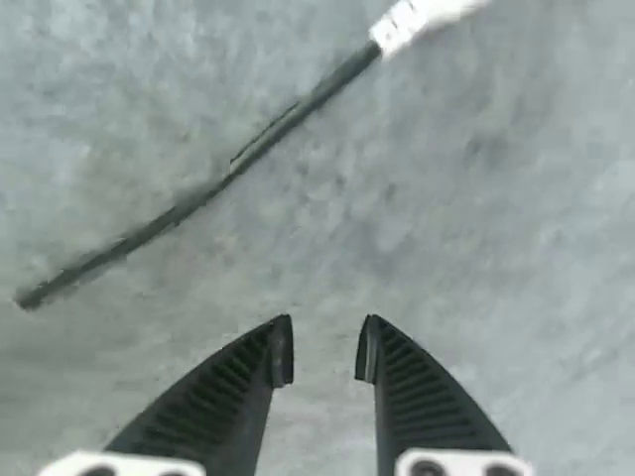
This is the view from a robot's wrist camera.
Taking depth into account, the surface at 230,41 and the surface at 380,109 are 5.6 cm apart.
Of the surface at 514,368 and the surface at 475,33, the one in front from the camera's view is the surface at 475,33.
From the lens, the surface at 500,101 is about 17.2 cm away.
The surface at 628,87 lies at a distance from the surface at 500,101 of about 6.2 cm.
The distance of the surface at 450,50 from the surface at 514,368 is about 15.9 cm.
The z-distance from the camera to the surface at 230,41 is 13.7 cm.
